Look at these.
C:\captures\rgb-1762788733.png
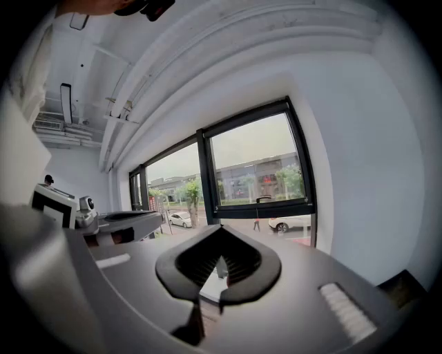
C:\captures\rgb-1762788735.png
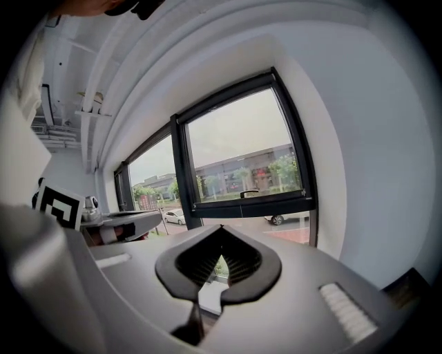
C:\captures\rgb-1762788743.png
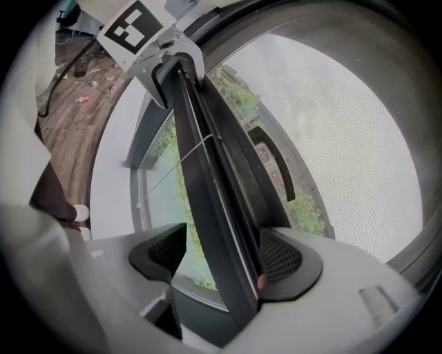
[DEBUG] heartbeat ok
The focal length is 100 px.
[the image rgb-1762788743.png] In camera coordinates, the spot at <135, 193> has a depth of 70.8 centimeters.
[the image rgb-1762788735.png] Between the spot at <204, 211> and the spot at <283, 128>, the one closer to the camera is the spot at <283, 128>.
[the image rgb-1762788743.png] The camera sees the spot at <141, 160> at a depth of 70.8 centimeters.
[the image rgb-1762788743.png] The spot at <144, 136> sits 54.1 centimeters from the camera.
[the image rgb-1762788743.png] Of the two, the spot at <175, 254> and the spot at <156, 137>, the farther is the spot at <156, 137>.
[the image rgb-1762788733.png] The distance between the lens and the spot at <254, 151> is 85.8 centimeters.
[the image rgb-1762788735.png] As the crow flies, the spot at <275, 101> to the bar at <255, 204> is 67.5 centimeters.
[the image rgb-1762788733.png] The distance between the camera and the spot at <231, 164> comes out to 95.1 centimeters.
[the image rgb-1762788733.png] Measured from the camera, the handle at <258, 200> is 82.8 centimeters away.
